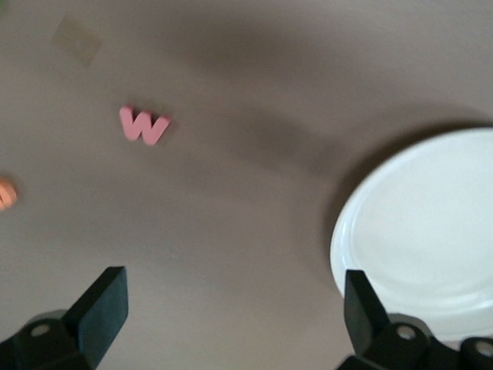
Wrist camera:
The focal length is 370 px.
Fingertips to the beige plate at pixel (462,232): how far?
Options: 117 millimeters | 217 millimeters
-> 217 millimeters
